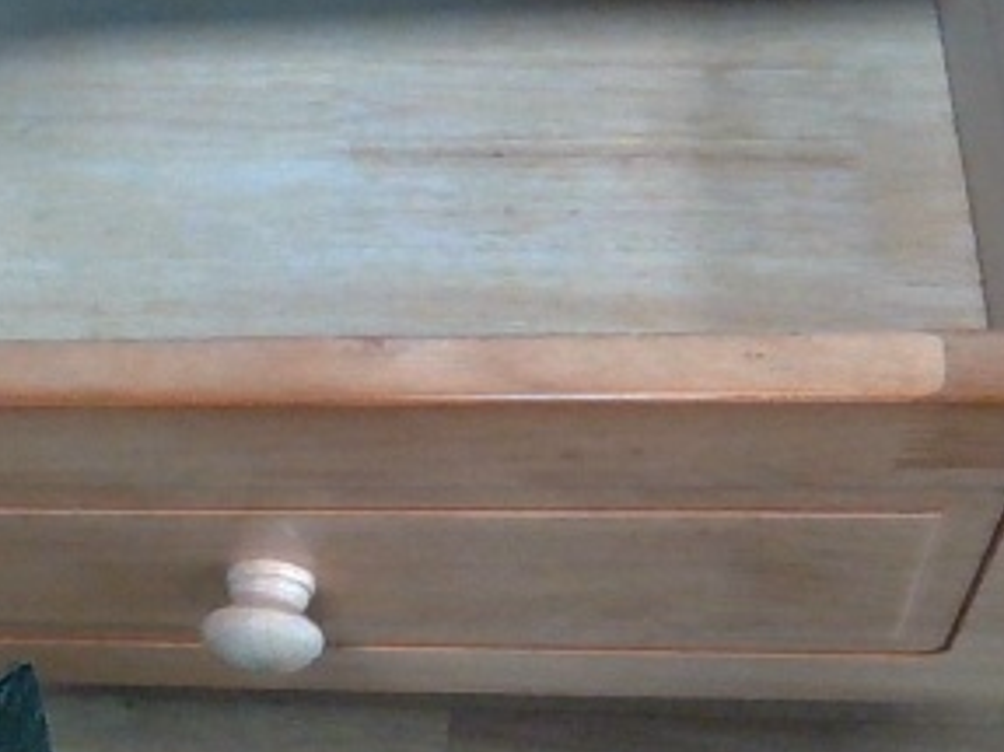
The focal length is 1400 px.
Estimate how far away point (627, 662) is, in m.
0.32
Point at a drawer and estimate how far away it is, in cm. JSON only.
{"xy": [550, 222], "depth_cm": 39.1}
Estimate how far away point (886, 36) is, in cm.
41.1
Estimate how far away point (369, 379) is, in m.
0.23
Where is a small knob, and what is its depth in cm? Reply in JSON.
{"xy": [260, 634], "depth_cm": 27.8}
